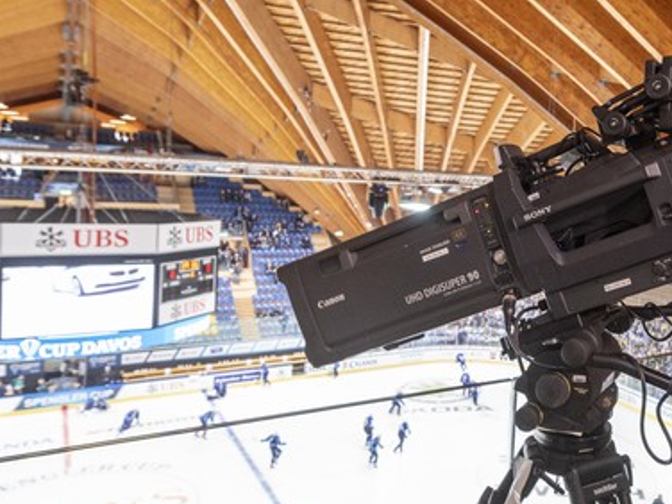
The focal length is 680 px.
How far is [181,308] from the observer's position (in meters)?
10.2

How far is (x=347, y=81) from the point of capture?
12.8m

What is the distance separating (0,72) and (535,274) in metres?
23.5

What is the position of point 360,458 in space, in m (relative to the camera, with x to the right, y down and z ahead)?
(0.37, 2.86, 9.37)

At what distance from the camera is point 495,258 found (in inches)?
56.8

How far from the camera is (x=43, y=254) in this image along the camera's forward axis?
29.1 feet

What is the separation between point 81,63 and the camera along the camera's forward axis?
19.3m

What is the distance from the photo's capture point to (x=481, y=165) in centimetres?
1494

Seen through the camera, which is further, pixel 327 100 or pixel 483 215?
pixel 327 100

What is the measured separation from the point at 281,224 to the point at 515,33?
21317 mm

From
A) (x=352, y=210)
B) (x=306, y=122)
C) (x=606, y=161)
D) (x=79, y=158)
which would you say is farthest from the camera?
(x=352, y=210)

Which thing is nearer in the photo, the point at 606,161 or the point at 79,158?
the point at 606,161

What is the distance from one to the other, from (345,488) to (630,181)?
839cm

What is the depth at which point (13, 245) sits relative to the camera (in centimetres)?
880

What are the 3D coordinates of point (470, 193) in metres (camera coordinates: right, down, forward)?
(0.30, -0.13, 1.48)

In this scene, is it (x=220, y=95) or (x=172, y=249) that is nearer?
(x=172, y=249)

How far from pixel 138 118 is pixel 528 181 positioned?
91.5 ft

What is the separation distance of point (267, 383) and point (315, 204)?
8.46m

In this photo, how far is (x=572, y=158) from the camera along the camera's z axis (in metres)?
1.51

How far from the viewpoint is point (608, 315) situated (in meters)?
1.41

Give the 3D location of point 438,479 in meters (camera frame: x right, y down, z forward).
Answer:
(1.29, 2.85, 8.25)

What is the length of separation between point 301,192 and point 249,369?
9.25 metres

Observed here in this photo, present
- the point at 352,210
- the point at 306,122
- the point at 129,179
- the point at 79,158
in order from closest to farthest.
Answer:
the point at 79,158
the point at 306,122
the point at 352,210
the point at 129,179
